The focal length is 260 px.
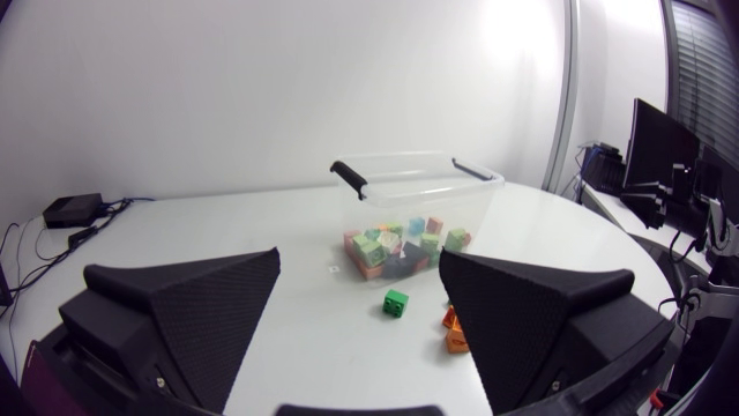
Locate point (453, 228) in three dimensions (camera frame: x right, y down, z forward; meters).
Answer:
(0.162, 0.068, 0.427)

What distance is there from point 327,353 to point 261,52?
2.249 ft

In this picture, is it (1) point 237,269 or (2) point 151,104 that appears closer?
(1) point 237,269

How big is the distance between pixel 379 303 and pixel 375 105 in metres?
0.579

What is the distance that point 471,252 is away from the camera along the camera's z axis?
0.515 metres

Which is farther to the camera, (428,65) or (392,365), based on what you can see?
(428,65)

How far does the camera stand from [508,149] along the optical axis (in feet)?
3.460

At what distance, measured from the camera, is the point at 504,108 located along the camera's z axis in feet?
3.127

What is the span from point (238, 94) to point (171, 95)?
19.9 cm

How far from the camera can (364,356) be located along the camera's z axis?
287mm

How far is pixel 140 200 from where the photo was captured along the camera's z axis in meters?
0.605

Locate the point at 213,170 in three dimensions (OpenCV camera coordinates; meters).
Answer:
(-0.419, -0.052, 0.670)

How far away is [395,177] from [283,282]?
297 mm

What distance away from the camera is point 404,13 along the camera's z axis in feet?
2.209

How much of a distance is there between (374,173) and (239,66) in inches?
18.22

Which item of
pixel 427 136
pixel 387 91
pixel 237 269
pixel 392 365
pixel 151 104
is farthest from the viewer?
pixel 427 136

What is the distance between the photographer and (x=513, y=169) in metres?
1.117

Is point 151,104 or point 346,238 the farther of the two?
point 151,104

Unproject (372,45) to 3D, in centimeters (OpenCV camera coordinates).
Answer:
(4.0, -41.9, 68.8)

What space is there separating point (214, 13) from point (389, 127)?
634mm

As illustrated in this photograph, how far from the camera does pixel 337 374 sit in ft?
0.846

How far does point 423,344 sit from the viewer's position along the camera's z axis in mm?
305

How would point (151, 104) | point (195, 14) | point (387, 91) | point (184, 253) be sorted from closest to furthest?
point (184, 253), point (195, 14), point (151, 104), point (387, 91)
